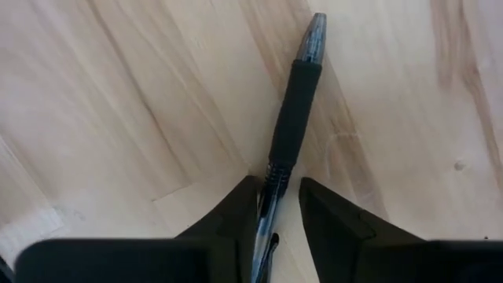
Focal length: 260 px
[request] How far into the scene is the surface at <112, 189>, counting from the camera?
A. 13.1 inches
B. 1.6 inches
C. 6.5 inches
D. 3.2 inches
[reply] D.
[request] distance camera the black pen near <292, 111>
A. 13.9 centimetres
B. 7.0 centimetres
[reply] B.
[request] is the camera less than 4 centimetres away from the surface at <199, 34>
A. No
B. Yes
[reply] A.
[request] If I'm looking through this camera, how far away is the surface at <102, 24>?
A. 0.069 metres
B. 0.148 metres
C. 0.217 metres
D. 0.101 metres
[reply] A.
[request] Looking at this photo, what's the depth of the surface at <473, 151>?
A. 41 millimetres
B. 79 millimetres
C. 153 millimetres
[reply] B.
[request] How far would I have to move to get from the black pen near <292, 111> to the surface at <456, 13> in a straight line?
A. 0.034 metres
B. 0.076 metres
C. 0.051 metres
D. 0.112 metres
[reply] C.
